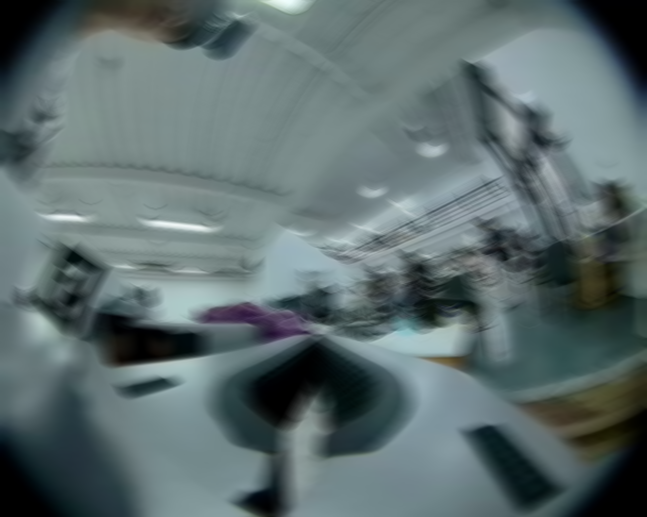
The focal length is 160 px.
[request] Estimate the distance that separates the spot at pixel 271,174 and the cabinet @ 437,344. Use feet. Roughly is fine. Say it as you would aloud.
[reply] eight feet
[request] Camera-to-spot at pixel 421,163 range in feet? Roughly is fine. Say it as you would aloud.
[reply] fifteen feet
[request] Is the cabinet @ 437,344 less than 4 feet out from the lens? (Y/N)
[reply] Y
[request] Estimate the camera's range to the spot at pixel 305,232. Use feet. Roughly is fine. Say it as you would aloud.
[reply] twenty feet
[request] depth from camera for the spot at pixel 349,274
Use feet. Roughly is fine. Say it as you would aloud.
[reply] twenty feet
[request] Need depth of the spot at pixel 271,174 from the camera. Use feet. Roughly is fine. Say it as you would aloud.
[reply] seven feet
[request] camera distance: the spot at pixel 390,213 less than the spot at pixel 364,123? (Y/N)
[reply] N
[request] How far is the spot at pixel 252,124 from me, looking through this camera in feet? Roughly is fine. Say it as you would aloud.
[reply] four feet
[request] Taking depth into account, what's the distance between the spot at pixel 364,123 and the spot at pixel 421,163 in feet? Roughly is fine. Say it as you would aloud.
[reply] sixteen feet
